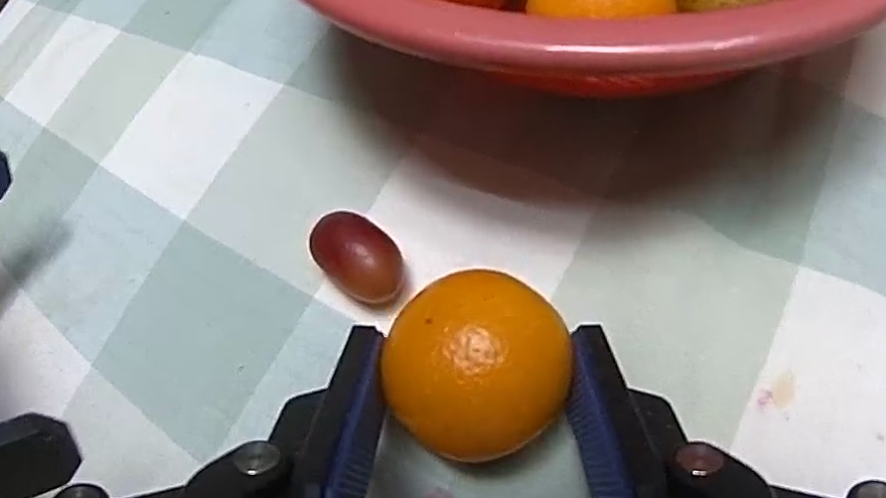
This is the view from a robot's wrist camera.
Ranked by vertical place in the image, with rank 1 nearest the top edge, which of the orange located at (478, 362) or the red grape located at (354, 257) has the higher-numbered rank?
the orange

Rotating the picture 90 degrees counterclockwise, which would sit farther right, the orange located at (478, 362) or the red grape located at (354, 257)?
the orange

